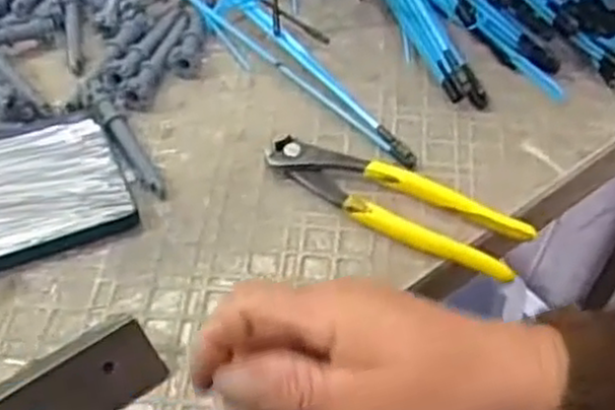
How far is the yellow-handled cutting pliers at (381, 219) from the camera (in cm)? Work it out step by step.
Edges: (265, 155), (514, 271)
Actual size parallel to the image plane: about 16.2 cm
Size in the image = sqrt((514 - 265)^2 + (271 - 155)^2) = 275 px
Focal length: about 750 px
Depth = focal length * actual size / size in the image = 750 * 16.2 / 275 = 44.2 cm
